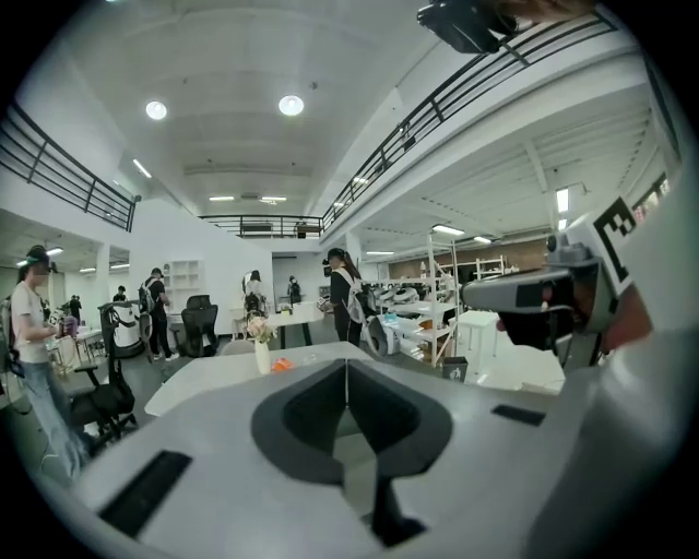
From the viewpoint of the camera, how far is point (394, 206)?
2542mm

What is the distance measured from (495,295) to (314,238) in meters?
6.067

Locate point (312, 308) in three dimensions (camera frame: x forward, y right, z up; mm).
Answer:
(1986, -428, -360)

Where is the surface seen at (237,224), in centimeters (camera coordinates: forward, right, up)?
(490.3, -378.4, 189.3)

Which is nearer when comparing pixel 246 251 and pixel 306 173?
pixel 246 251

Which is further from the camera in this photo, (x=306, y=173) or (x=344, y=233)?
(x=306, y=173)

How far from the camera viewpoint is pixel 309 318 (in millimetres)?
1979

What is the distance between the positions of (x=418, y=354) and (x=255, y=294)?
314.3 centimetres

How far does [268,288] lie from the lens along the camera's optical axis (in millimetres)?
3738

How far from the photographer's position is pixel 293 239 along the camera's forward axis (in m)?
5.436

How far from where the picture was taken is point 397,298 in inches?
106.54

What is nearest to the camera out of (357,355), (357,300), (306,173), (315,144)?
(357,355)

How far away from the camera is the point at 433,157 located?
1550mm

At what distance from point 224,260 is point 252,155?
13.085ft

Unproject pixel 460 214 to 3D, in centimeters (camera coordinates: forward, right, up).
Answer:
(337.4, 271.5, 156.5)

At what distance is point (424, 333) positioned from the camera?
7.137 feet

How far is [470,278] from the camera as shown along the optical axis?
6120mm

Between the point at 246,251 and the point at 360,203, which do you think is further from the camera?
the point at 246,251

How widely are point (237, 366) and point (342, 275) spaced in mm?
1140

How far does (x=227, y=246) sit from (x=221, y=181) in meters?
4.344

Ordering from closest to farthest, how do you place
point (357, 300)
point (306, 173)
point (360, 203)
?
point (357, 300) < point (360, 203) < point (306, 173)

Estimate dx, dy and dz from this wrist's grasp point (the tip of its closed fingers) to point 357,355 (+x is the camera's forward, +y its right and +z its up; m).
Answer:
(0.847, 0.053, -0.415)

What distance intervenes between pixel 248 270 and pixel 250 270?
51 mm

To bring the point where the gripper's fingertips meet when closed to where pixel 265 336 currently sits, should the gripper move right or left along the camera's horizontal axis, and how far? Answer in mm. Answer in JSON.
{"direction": "left", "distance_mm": 423}

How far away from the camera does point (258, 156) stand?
450.7 centimetres

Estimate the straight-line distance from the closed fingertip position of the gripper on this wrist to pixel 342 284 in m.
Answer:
1.491

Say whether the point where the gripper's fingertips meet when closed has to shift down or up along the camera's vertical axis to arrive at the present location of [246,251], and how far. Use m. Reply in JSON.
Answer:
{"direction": "up", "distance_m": 0.708}
